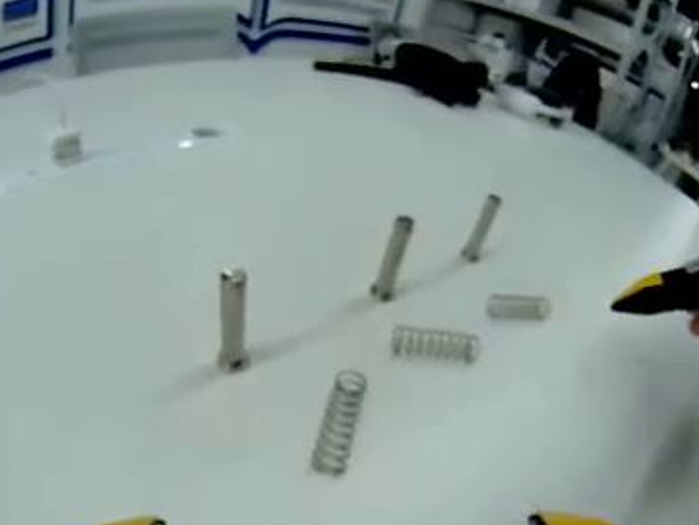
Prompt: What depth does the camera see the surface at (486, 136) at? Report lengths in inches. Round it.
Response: 28 inches

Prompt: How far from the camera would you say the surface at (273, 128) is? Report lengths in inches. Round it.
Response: 20 inches

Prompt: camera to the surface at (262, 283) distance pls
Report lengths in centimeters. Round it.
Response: 26 centimeters

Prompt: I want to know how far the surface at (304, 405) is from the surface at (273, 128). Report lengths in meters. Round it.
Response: 0.41 meters

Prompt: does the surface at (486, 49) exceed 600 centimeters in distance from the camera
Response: no

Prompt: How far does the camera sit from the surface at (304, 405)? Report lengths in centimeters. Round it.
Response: 19 centimeters

